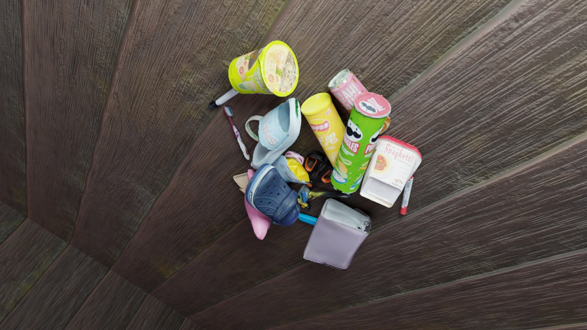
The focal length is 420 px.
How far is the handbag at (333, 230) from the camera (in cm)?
121.2
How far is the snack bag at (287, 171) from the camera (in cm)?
111.6
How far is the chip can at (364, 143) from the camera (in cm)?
87.0
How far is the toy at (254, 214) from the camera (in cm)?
116.7
